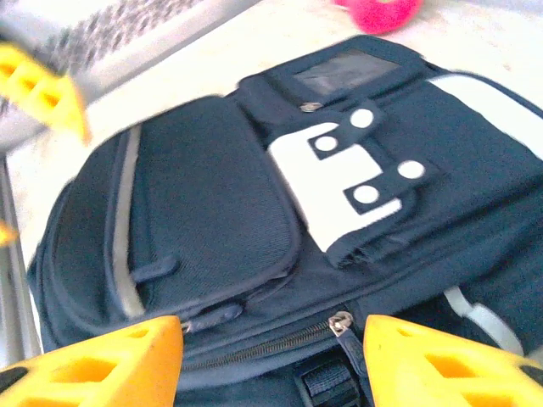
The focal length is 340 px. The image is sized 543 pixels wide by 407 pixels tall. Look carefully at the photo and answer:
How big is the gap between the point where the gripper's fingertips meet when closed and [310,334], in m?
0.102

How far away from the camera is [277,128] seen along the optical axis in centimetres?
28.2

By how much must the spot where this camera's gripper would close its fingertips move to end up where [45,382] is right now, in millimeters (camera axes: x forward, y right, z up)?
(-34, -41, 4)

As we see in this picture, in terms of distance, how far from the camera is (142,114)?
546 millimetres

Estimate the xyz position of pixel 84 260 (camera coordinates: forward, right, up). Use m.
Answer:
(0.212, -0.120, -0.034)

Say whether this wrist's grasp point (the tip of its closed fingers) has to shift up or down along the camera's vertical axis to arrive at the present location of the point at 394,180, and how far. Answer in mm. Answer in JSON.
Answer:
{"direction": "up", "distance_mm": 53}

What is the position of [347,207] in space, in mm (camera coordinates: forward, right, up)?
(213, 48, 0)

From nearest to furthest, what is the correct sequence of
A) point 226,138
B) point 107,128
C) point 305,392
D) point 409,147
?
point 305,392
point 409,147
point 226,138
point 107,128

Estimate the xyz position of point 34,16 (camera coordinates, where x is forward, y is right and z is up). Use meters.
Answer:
(0.557, -0.400, 0.321)

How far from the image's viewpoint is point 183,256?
8.21 inches

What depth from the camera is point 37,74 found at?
0.195 meters

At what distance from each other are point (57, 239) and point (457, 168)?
268 mm

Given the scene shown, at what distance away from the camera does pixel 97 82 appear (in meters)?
0.664

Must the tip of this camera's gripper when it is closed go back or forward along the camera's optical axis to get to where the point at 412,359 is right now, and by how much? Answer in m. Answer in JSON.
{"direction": "back", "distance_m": 0.026}

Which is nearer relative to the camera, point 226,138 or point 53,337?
point 53,337

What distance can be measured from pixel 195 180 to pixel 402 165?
149 mm

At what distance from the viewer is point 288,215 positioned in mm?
209

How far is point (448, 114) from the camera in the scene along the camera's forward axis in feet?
0.807

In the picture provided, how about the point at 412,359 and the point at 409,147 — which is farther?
the point at 409,147

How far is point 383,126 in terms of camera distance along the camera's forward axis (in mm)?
255

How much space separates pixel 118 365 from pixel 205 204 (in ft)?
0.558

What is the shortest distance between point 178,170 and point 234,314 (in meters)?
0.133

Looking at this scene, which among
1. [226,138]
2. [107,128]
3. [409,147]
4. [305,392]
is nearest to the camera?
[305,392]

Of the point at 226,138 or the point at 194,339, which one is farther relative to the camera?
the point at 226,138

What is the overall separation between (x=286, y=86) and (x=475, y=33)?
0.981 feet

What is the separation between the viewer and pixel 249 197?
0.749 ft

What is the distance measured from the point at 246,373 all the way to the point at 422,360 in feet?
0.474
